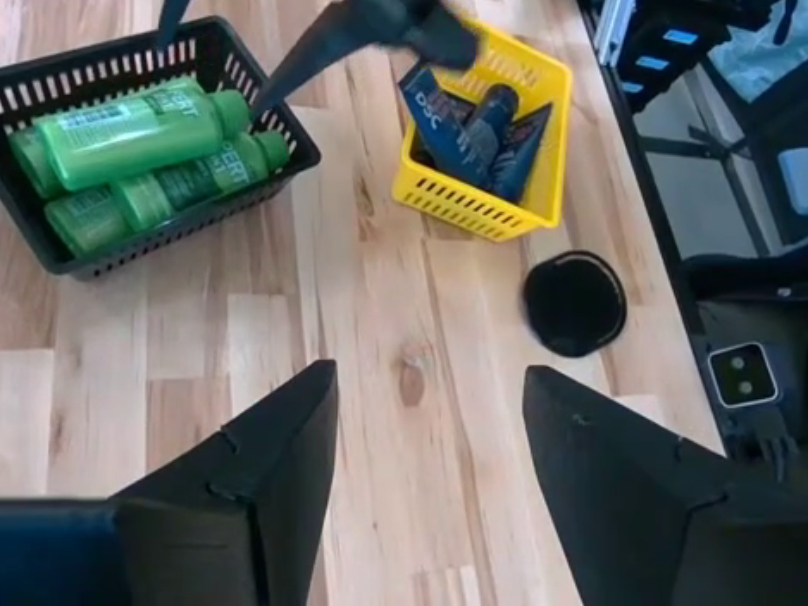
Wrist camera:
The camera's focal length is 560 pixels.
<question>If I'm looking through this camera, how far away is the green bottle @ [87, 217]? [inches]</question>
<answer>11.2 in.</answer>
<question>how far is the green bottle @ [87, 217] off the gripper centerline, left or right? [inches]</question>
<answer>6.4 in left.</answer>
